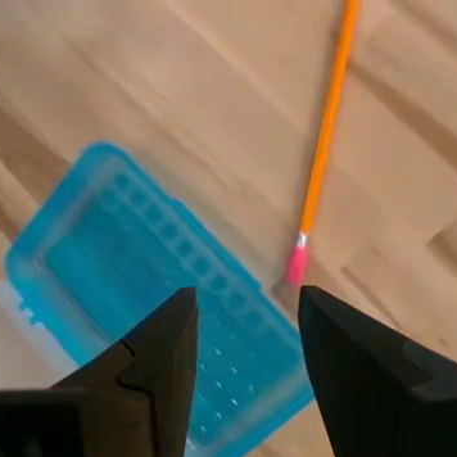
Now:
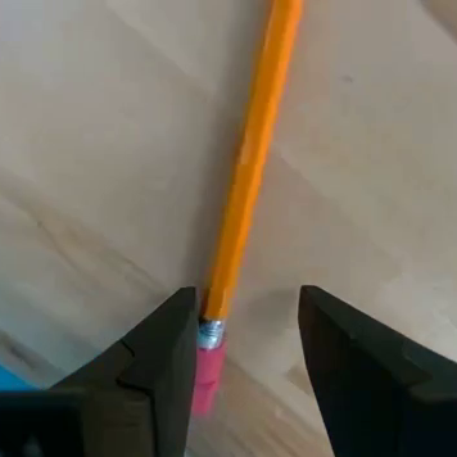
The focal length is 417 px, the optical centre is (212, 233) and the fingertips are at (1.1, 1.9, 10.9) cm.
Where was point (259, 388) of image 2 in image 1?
[329, 276]
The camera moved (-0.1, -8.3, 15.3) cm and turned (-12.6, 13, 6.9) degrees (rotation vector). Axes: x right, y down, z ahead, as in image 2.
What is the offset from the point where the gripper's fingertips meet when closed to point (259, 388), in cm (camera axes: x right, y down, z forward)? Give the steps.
In image 1: (329, 276)
Lens distortion: small
With the camera's turn undone = (329, 276) rotated by (12.6, -13, -6.9) degrees = (230, 176)
Parallax in y = 176 - 388 = -212 px
Pixels from centre = 176 - 233 = -57 px
Depth = (focal length × move down - pixels from centre × move ahead) / parallax = (417 × (-8.3) - (-57) × 15.3) / (-212) = (-3461.1 - (-872.1)) / (-212) = -2589 / (-212) = 12.2 cm
Right of the camera = (x - centre x) × depth / focal length = (259 - 212) × 12.2 / 417 = 1.4 cm
Down from the camera = (y - centre y) × depth / focal length = (388 - 233) × 12.2 / 417 = 4.5 cm
From the fingertips = (right, down, depth) - fingertips = (1.4, 4.5, 12.2) - (1.1, 1.9, 10.9) = (0.3, 2.6, 1.3) cm
If I closed now, would that point be between the fingertips? no
